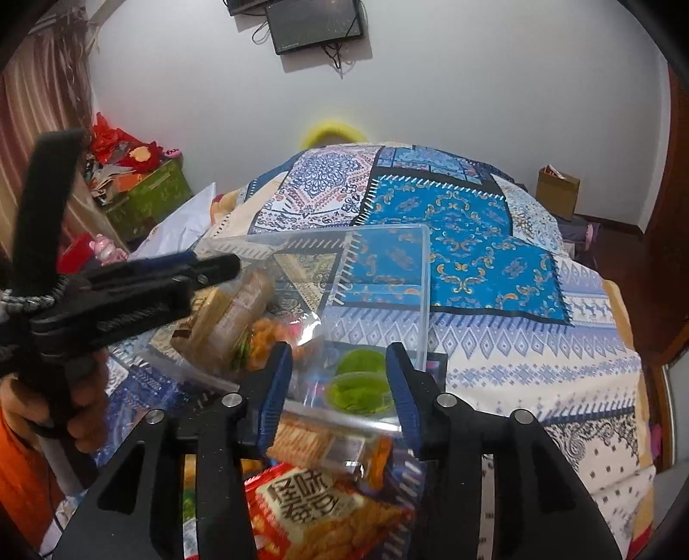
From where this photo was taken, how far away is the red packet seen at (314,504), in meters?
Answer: The camera is 0.118 meters from the red packet seen at (314,504).
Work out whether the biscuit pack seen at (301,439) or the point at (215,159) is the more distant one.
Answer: That's the point at (215,159).
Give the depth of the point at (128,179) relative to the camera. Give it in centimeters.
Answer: 102.4 centimeters.
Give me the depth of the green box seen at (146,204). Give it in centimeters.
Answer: Roughly 115.1 centimeters.
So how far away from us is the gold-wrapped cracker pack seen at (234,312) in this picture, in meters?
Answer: The depth is 0.221 meters.
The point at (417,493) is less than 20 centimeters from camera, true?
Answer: yes
